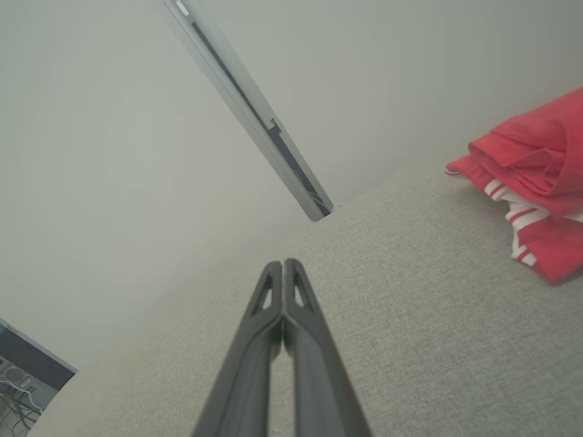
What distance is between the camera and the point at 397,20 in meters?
0.60

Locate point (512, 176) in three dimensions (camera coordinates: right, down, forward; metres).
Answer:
(0.153, -0.029, 0.213)

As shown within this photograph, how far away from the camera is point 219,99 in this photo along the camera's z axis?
2.146ft

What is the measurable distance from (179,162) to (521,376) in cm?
70.2

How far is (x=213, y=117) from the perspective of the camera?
0.67 metres

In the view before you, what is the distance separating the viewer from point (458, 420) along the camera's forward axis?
155mm

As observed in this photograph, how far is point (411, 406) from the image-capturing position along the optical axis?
0.561ft

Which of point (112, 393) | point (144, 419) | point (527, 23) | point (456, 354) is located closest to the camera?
point (456, 354)

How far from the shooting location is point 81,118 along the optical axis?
0.65 meters

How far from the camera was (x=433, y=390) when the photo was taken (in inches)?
6.77

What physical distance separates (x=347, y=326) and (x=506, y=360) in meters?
0.11

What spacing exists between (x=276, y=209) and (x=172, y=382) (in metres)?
0.49

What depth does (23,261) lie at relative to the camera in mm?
782

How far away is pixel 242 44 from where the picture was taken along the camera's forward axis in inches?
24.27

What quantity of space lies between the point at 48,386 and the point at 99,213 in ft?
3.63

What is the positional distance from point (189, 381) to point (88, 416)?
0.22 m

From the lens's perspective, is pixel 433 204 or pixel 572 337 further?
pixel 433 204

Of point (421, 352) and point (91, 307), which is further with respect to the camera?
point (91, 307)

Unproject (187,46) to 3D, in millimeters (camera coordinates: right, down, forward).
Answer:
(-208, -342, 613)

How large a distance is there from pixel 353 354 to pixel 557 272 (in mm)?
139

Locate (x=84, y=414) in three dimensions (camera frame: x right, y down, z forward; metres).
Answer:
(-0.301, 0.284, 0.395)

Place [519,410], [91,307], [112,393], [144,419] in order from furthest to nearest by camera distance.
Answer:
1. [91,307]
2. [112,393]
3. [144,419]
4. [519,410]

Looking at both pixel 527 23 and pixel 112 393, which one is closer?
pixel 112 393
